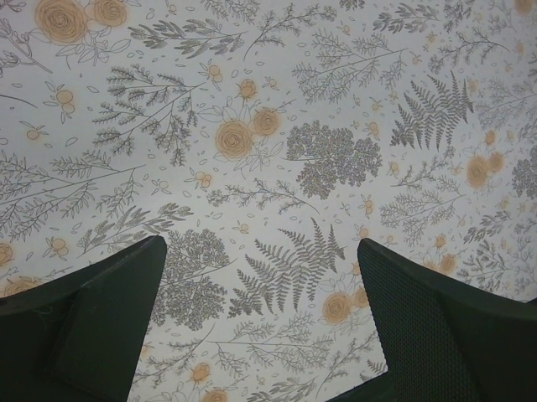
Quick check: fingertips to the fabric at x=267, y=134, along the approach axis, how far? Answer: 203 mm
